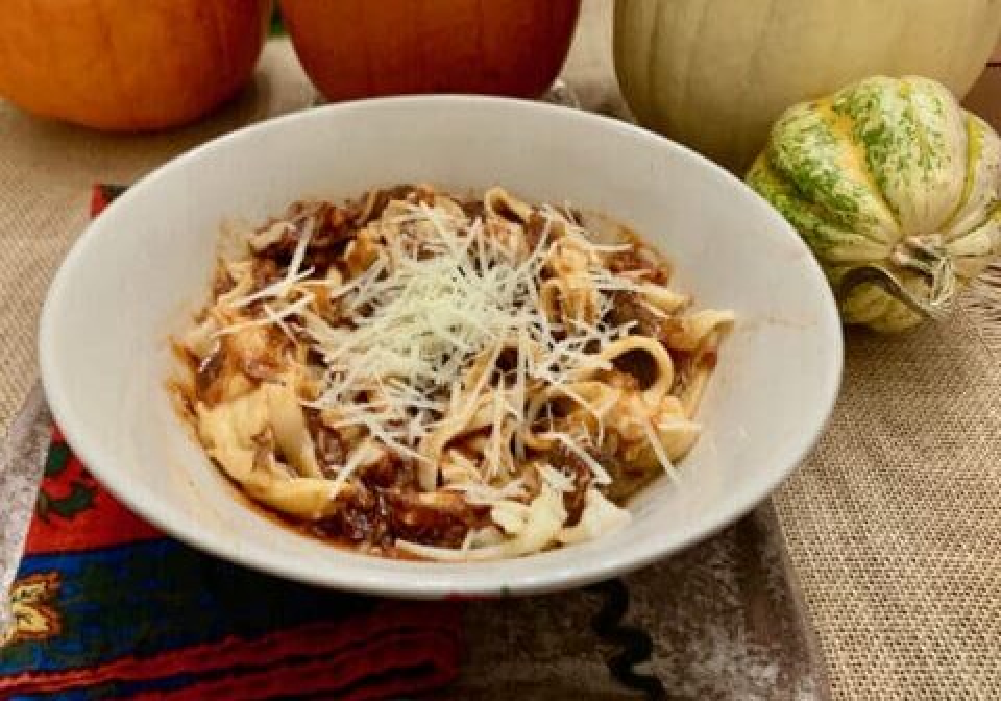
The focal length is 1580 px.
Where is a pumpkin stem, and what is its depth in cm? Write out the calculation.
Pixel: (918, 263)
Edge pixels: (845, 276), (954, 276)
Apparent span = 954 - 845 = 109 px
Real span ≈ 3.4 cm
Depth = focal length × real span / apparent span = 1580 × 3.4 / 109 = 49.3 cm
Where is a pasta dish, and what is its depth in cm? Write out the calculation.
Pixel: (447, 370)
Edge pixels: (188, 361), (705, 382)
Apparent span = √((705 - 188)² + (382 - 361)²) = 517 px
Real span ≈ 14.8 cm
Depth = focal length × real span / apparent span = 1580 × 14.8 / 517 = 45.2 cm
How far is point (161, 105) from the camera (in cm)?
62.6
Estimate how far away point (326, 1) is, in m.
0.569
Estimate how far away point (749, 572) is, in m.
0.446
